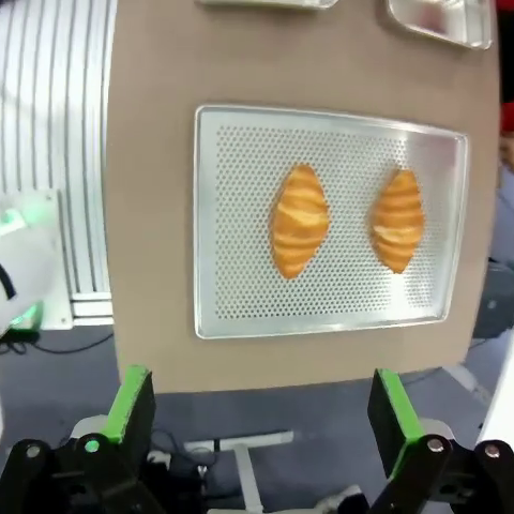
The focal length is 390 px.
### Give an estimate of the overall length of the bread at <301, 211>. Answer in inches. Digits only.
5.1

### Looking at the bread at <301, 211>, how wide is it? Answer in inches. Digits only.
2.8

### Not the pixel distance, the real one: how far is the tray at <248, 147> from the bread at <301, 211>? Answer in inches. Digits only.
4.2

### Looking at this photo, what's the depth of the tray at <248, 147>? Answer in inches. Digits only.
18.6

